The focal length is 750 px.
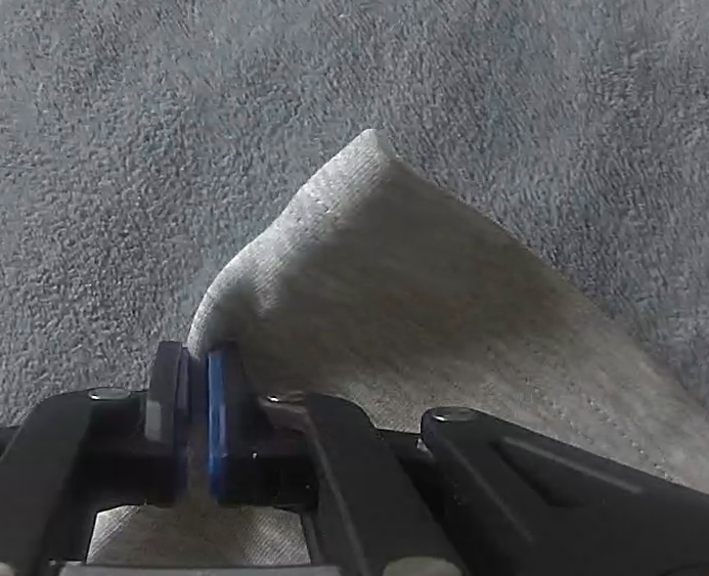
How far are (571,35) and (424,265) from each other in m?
0.077

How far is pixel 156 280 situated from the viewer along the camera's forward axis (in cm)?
18.4

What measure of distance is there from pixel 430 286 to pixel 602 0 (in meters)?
0.092

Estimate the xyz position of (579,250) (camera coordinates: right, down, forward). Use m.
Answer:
(0.052, -0.007, 0.171)

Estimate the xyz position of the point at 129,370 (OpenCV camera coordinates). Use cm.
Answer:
(-5.5, 2.1, 18.2)

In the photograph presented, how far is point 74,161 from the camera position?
0.631ft

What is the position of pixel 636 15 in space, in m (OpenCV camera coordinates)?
(0.075, -0.066, 0.178)

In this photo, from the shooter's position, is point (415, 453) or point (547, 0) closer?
point (415, 453)

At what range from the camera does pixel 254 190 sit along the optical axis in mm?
184

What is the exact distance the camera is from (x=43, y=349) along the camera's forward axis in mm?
185

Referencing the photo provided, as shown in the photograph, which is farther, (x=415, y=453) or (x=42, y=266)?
(x=42, y=266)

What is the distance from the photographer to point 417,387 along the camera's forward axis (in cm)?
15.0

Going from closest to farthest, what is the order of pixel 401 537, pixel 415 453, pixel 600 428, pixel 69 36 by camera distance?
pixel 401 537 → pixel 415 453 → pixel 600 428 → pixel 69 36

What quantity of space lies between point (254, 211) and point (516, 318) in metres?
0.071

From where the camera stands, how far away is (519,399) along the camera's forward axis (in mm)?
148

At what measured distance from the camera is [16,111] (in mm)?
198

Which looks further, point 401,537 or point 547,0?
point 547,0

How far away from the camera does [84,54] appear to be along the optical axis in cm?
19.7

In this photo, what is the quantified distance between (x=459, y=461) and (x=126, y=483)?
0.042 metres

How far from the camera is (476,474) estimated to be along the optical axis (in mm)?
79

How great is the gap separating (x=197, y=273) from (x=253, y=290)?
36 millimetres

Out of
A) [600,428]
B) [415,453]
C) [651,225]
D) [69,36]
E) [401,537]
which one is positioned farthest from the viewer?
[69,36]

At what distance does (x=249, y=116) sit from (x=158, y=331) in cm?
5.9
